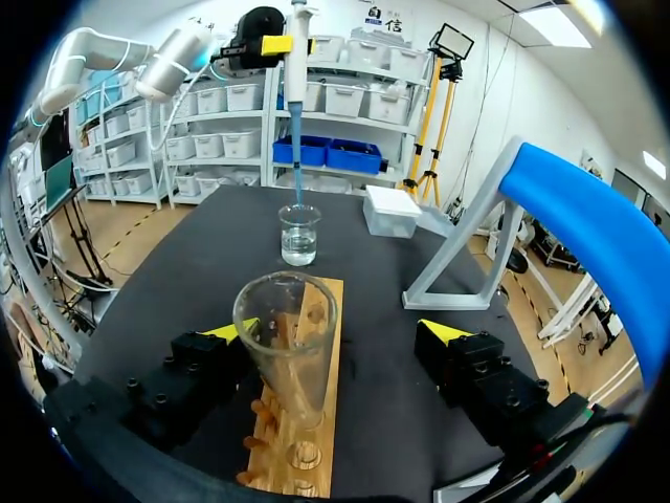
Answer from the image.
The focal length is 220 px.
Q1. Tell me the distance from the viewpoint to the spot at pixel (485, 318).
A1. It's roughly 29.7 cm from the lens.

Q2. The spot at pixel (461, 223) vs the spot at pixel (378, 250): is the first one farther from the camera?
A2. no

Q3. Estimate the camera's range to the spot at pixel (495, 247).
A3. Looks like 177.5 cm.

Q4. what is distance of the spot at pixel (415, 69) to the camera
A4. Depth: 119.0 cm.

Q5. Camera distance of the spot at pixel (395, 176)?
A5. I'd say 170.3 cm.

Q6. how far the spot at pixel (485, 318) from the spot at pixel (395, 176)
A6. ~157.4 cm

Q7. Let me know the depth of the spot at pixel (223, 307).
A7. About 26.6 cm from the camera.

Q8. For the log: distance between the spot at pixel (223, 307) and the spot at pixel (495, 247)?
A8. Roughly 226.6 cm in a straight line.

